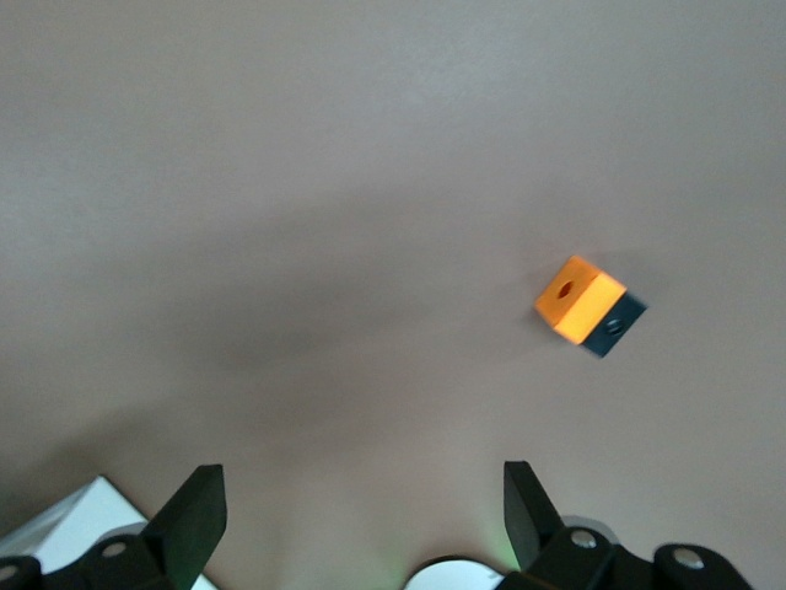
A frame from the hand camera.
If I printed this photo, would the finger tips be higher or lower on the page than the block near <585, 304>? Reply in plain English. The finger tips are lower in the photo.
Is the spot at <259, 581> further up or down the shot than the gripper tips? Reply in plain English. In the shot, the spot at <259, 581> appears further down.
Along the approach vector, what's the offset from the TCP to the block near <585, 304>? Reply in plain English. The fingertips would draw level with the block near <585, 304> after a forward move of 11.9 inches.
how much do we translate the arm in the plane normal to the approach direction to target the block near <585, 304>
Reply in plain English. Centering the claw on the block near <585, 304> means moving it 7.8 inches to the right and 0.7 inches up.
